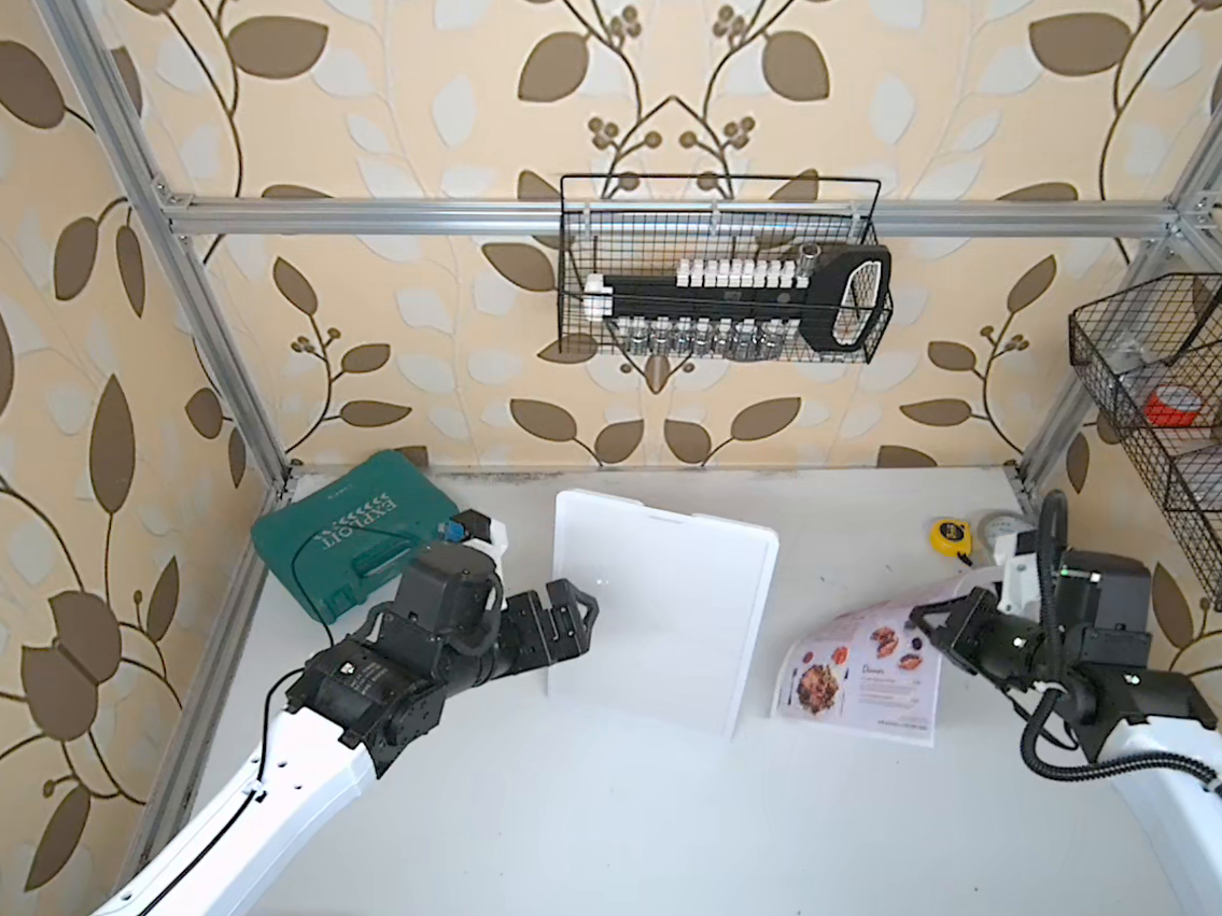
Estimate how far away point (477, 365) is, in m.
1.118
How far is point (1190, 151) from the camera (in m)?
0.888
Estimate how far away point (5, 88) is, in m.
0.721
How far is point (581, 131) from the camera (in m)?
0.878
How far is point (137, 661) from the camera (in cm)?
92.6
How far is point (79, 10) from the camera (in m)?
0.781
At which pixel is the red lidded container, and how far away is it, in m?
(1169, 407), 0.824 m
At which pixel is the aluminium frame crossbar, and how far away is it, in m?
(171, 215), 0.930 m
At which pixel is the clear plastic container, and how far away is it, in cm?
(1217, 481), 73.9 cm
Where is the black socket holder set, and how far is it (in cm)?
(832, 298), 85.6 cm
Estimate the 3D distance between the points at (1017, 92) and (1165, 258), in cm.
29.0
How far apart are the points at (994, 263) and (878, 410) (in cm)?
26.0
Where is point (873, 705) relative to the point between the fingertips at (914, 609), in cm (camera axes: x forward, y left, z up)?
0.6, 4.0, -10.0
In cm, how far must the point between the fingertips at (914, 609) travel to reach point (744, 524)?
20.8
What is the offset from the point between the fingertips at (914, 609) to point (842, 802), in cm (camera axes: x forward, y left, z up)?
4.7, 6.1, -21.4
